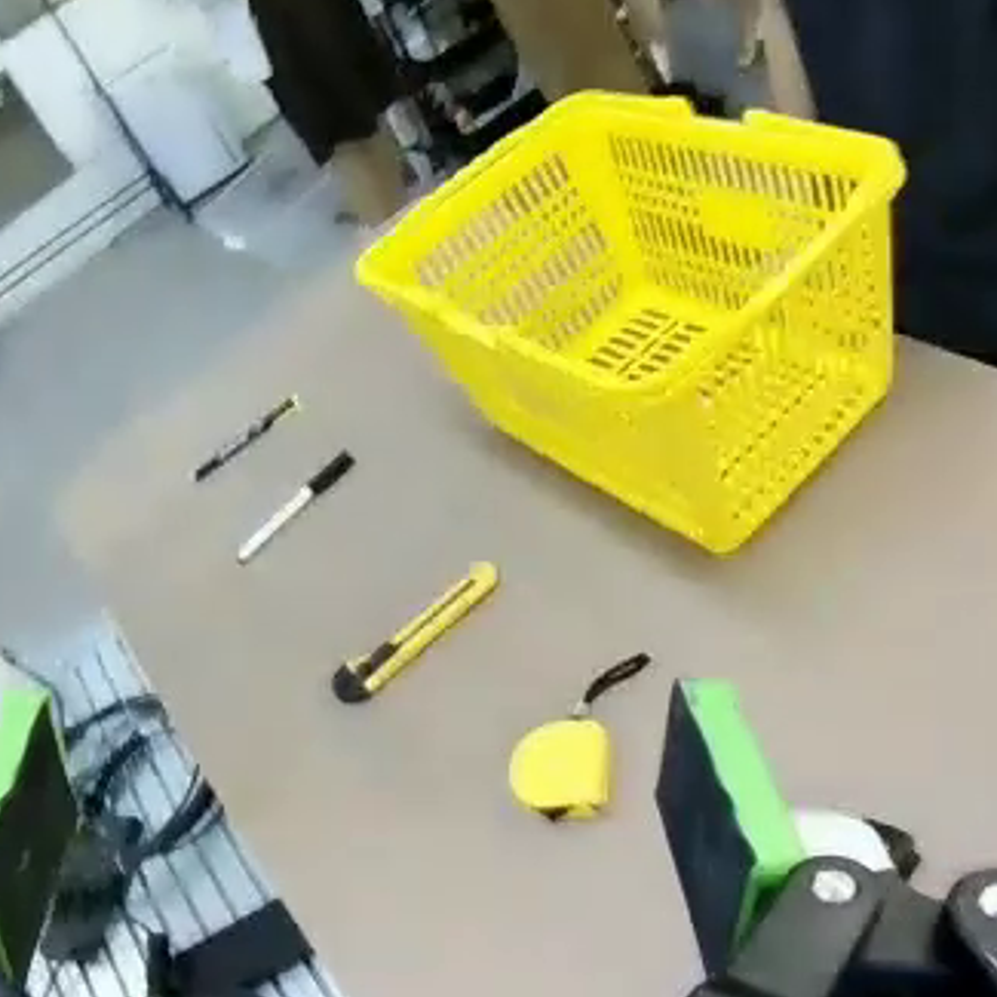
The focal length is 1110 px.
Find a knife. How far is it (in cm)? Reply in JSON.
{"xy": [415, 633], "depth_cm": 78.2}
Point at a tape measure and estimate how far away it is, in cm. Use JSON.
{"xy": [562, 765], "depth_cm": 61.6}
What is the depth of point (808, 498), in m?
0.703
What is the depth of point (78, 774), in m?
1.041
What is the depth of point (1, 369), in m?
4.145
